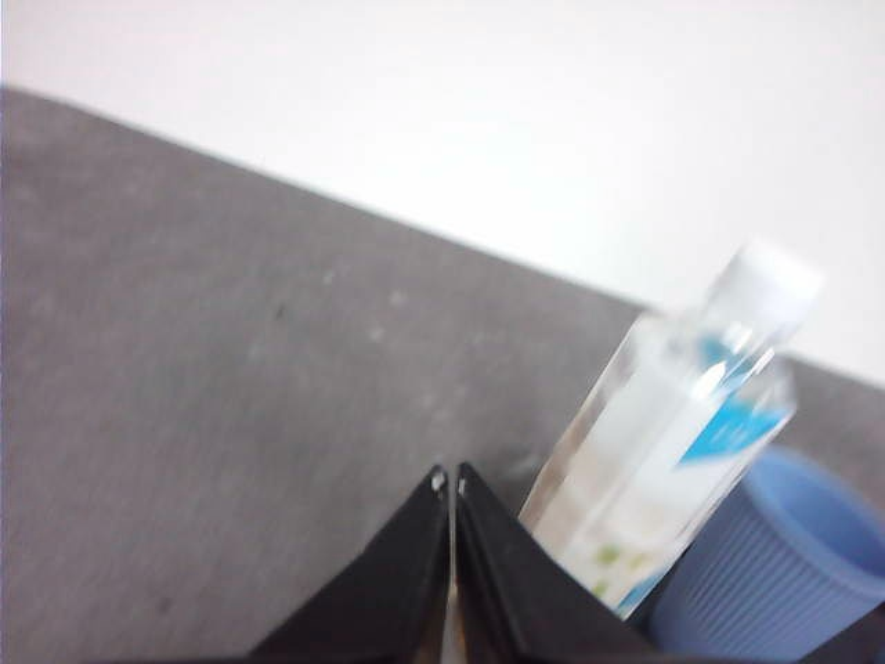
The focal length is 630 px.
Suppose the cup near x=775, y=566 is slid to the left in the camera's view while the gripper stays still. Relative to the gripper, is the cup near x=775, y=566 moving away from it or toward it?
toward it
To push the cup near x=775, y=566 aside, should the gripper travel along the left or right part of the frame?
right
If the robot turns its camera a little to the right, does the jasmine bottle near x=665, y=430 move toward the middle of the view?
yes
